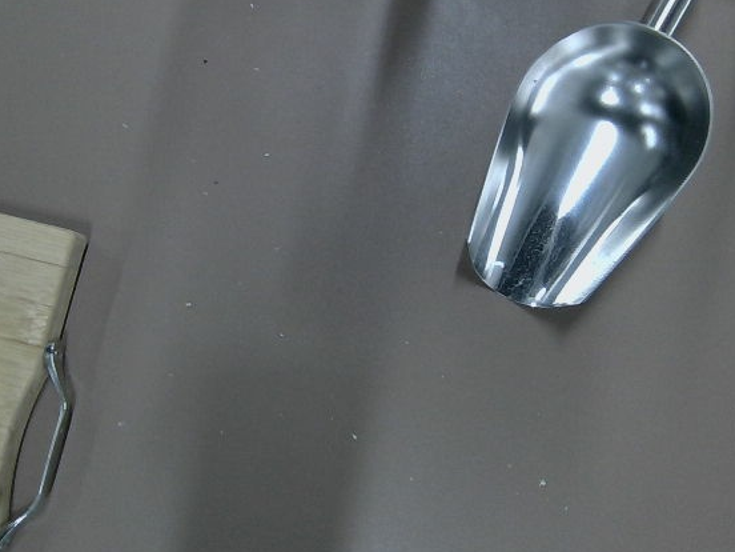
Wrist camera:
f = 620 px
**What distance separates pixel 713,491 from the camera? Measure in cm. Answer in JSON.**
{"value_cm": 32.6}

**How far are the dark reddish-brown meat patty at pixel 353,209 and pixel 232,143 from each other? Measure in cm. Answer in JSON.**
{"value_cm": null}

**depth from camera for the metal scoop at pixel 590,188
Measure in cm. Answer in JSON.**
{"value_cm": 31.6}

